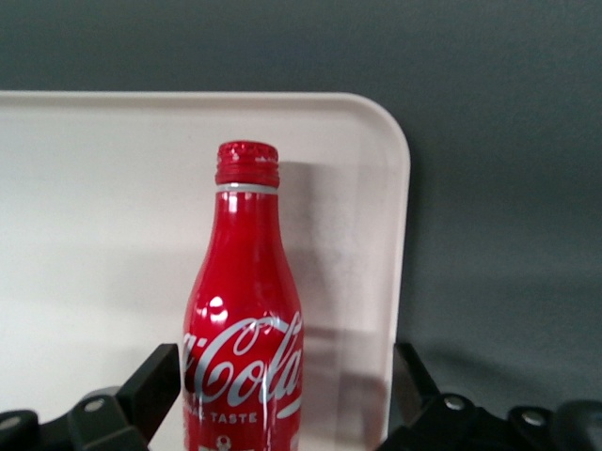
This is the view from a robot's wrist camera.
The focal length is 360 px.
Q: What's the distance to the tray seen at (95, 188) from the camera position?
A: 21.2 cm
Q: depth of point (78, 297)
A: 21.1 cm
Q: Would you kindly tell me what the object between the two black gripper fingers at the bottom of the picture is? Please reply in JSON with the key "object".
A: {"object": "Coca-Cola bottle"}
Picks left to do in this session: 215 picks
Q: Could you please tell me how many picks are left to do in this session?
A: 215 picks
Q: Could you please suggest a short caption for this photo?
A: Red bottle on a white tray
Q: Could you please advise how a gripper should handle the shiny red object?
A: Grip its body gently but firmly
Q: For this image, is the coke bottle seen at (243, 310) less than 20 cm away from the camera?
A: yes
